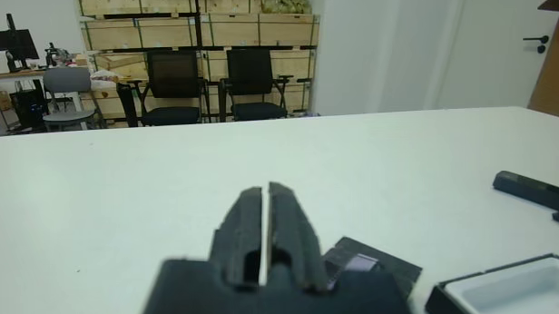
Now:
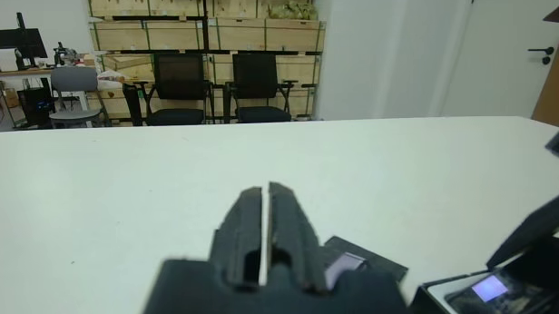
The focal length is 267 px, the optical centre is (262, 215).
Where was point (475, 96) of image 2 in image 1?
[470, 87]
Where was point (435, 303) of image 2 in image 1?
[452, 302]
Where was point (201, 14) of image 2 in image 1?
[194, 11]
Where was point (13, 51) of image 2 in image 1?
[4, 53]
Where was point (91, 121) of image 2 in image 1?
[85, 122]
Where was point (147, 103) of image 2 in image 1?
[142, 102]
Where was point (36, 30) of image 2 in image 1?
[27, 31]
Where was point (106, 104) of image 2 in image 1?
[100, 104]
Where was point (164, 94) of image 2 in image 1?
[159, 93]
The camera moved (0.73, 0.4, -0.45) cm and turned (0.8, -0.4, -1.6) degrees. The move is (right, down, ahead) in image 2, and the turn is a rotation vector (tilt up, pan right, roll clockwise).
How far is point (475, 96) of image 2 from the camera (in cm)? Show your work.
Same point in image 1: (470, 87)
Lens distortion: small
Without the rotation = (470, 87) rotated by (-0.8, 0.4, 1.6) degrees = (475, 97)
Disparity in y = 97 - 96 = 1 px, too small to triangulate
Depth by eye ≈ 230.2 cm
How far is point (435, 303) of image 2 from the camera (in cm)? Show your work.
Same point in image 1: (452, 302)
Lens distortion: small
Without the rotation = (452, 302) rotated by (-0.8, 0.4, 1.6) degrees = (453, 312)
Disparity in x = 453 - 435 = 18 px
Pixels from centre = 453 - 262 = 191 px
Depth = (focal length · move right - pixels from centre · move ahead) / disparity = (267 · 0.73 - 191 · (-0.45)) / 18 = (194.91 - (-85.95)) / 18 = 280.86 / 18 = 15.6 cm
